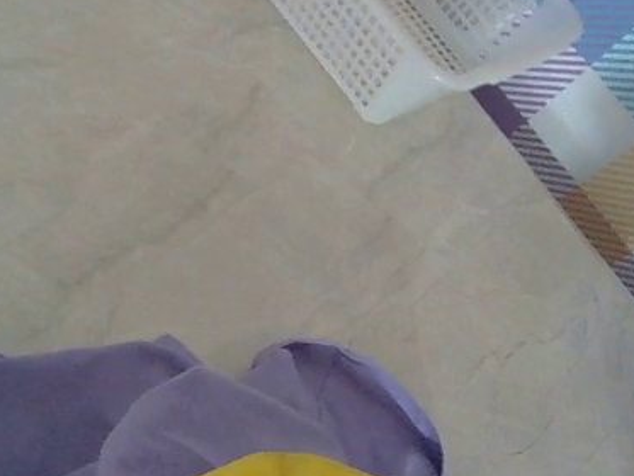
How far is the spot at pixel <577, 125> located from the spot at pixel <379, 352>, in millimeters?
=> 377
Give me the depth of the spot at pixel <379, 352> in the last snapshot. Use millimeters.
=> 464
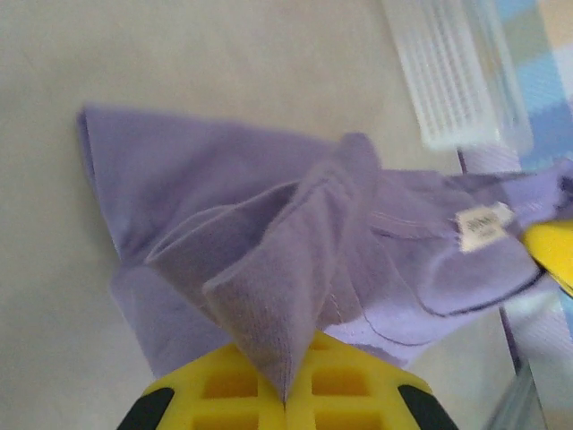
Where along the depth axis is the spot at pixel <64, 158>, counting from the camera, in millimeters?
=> 182
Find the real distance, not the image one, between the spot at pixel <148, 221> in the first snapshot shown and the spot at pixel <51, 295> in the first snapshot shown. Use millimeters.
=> 81
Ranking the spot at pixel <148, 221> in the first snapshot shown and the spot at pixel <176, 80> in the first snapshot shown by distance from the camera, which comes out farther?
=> spot at pixel <176, 80> in the first snapshot shown
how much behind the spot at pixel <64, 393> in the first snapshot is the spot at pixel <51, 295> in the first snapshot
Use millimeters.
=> 59
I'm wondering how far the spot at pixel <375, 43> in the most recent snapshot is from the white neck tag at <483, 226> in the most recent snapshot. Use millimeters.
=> 412
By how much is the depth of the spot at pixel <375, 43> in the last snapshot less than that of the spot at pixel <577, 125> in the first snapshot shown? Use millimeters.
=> 211
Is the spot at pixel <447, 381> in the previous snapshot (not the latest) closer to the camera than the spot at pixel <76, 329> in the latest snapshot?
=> no
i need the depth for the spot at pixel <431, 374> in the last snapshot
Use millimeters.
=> 394
